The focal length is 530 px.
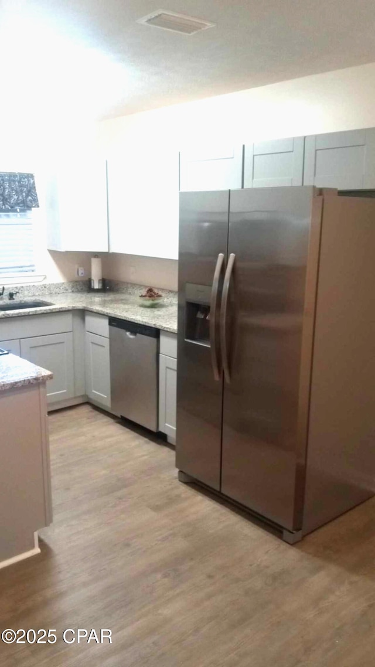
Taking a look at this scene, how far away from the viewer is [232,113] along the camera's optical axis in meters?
3.73

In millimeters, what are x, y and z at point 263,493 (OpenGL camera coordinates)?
(400, -841, -2795)

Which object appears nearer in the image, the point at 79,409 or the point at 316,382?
the point at 316,382

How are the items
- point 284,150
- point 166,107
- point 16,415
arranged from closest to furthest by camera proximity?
1. point 16,415
2. point 284,150
3. point 166,107

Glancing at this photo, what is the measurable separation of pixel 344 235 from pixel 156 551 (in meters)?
1.79

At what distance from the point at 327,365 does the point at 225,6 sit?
164 cm

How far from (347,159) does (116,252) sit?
2243 mm

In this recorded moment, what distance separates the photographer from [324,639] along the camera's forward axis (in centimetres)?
209

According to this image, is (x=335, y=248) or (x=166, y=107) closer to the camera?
(x=335, y=248)

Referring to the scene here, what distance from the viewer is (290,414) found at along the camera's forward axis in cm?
258

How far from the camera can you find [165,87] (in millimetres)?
3484

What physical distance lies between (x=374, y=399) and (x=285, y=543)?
946 mm

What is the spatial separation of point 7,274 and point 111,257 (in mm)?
989

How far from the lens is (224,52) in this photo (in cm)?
272

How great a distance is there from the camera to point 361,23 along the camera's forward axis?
2307mm

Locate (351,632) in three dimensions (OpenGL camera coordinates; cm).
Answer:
(66, -120, -213)

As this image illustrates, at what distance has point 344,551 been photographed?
2646 millimetres

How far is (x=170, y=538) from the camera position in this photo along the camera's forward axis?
9.00 ft

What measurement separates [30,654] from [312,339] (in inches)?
69.0

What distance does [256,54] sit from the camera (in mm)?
2760

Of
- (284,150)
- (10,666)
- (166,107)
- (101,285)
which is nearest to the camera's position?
(10,666)

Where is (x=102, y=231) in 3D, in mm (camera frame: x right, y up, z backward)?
(-723, 868, -4531)

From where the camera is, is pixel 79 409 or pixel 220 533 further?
pixel 79 409
